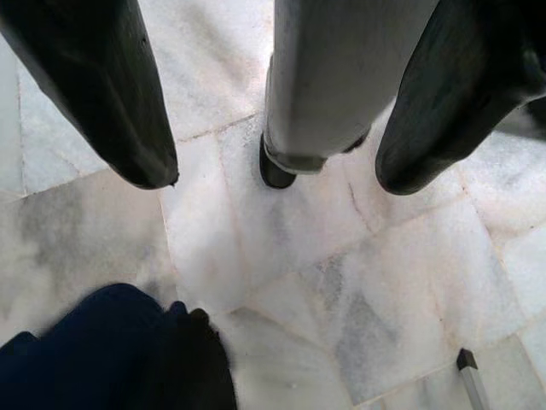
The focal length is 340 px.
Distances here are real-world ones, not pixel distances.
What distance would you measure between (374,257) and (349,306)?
97mm

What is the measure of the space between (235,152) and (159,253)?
0.721 feet

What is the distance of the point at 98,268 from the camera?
57.8 cm

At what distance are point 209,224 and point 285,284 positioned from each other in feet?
0.553

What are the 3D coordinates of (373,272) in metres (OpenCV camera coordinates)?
(0.177, 0.108, 0.603)

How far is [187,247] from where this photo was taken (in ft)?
1.927

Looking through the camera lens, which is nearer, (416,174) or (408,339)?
(416,174)

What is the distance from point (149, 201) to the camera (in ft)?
1.935

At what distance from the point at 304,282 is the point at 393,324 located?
0.175 m

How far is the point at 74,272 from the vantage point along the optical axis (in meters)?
0.576

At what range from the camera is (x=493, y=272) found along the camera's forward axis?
2.021 ft

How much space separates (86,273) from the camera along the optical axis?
57.7 cm

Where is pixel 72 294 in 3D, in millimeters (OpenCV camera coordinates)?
(-342, 141, 574)

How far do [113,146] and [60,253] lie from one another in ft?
1.998

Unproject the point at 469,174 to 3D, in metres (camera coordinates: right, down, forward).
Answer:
(0.361, -0.068, 0.623)

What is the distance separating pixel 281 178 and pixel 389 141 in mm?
488

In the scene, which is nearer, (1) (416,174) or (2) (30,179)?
(1) (416,174)

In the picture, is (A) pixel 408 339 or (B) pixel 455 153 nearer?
(B) pixel 455 153

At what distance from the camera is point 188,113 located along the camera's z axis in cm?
60.2

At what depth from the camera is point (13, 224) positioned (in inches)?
22.68

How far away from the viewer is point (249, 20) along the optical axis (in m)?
0.620
